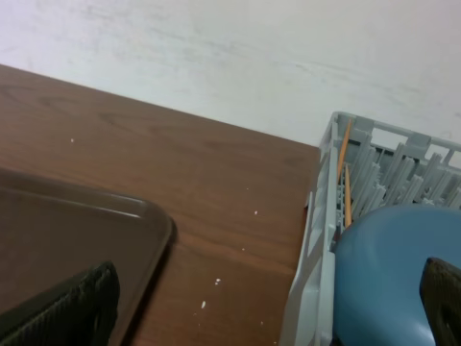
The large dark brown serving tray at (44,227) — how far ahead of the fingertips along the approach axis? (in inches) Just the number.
7.1
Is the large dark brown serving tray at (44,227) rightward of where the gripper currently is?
no
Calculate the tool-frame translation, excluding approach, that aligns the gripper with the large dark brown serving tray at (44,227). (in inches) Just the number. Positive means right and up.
[-8.5, -4.1]
